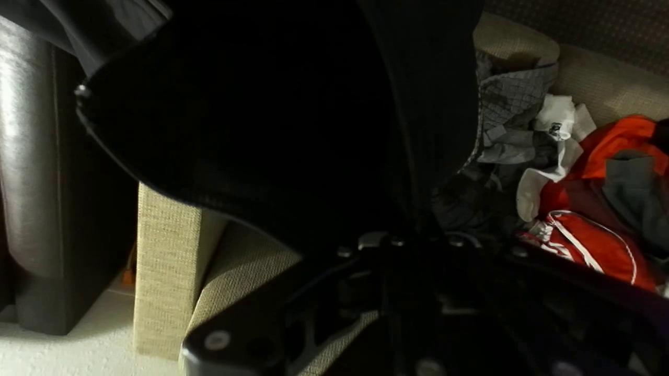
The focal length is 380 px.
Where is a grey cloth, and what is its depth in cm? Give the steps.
Position in the image: (514, 90)
Edges: (517, 71), (517, 163)
Size in the image = 163 − 71 = 92 px
Real size ≈ 17.1 cm
Distance from the camera = focal length × real size ÷ size in the image = 380 × 17.1 ÷ 92 = 70.6 cm
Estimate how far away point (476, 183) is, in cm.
73.6
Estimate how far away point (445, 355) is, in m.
0.072
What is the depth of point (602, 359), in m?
0.073
